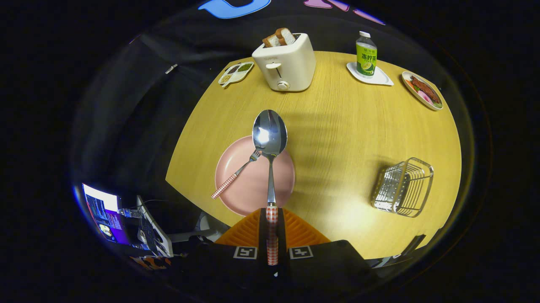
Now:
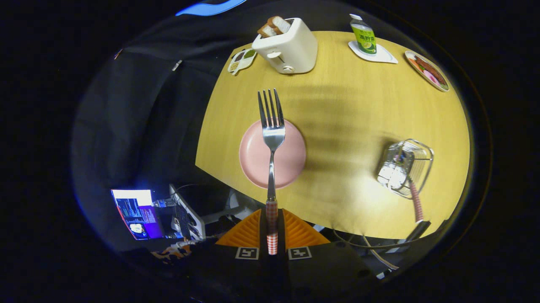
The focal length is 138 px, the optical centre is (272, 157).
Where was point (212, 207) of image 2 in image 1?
[180, 226]
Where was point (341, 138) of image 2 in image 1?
[334, 161]
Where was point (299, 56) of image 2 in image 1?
[298, 72]
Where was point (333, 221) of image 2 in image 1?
hidden
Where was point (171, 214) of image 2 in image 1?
[136, 226]
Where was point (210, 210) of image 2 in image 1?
[178, 230]
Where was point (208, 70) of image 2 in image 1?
[198, 81]
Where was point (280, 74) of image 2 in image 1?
[272, 91]
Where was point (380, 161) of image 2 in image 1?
[375, 186]
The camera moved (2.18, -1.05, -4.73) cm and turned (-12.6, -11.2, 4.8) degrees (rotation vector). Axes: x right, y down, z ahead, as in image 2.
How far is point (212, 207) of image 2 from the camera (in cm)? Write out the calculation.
Same point in image 1: (180, 226)
Lens distortion: too large to triangulate
Depth by eye ~ 123.1 cm
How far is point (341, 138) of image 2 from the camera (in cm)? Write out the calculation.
Same point in image 1: (334, 161)
Lens distortion: too large to triangulate
Depth by eye ~ 28.3 cm
